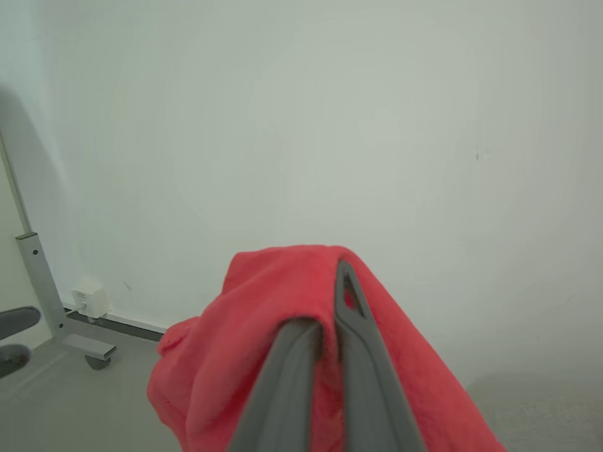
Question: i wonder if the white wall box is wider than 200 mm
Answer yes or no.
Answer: no

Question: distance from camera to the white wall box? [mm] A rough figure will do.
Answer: 886 mm

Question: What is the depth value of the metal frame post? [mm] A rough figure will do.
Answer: 739 mm

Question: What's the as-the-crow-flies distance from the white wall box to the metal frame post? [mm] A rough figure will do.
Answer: 170 mm

